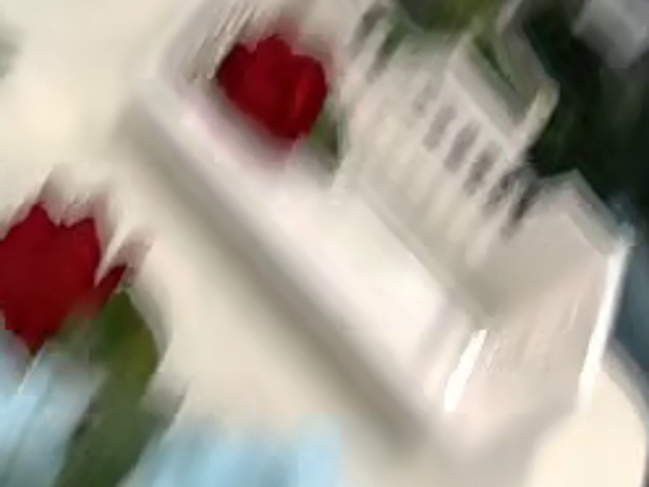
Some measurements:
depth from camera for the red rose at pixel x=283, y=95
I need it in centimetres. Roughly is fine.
around 74cm
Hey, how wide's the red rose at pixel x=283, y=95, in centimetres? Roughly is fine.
around 8cm
